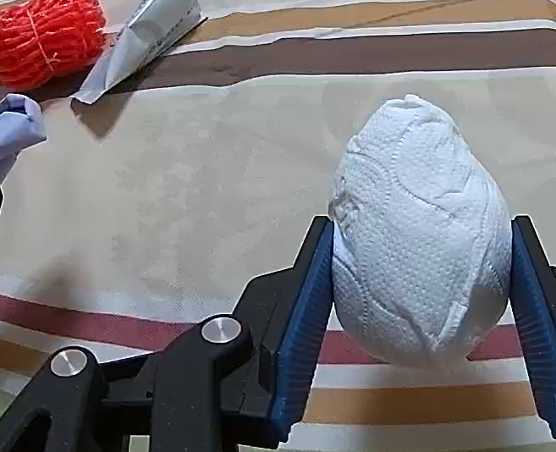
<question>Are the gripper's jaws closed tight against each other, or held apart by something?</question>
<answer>Held apart by a white bundle</answer>
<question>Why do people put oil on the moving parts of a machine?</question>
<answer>Oil reduces friction between the parts, so they run more smoothly and wear out more slowly.</answer>
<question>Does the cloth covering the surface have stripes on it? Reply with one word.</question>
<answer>Yes</answer>
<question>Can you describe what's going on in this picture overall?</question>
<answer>A black gripper with blue pads is holding a white, textured, egg-shaped bundle that looks like wadded tissue. Beneath it is a beige cloth with brown, tan, white and dark red stripes. Near the top left are a bright red mesh-like item, a crumpled whitish packet or piece of paper, and part of a pale purple-blue item.</answer>
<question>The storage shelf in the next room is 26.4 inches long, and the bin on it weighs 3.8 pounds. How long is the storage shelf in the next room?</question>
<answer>26.4 inches</answer>
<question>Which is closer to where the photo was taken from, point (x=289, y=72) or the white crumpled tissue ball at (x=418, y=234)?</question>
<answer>Looks like the white crumpled tissue ball at (x=418, y=234).</answer>
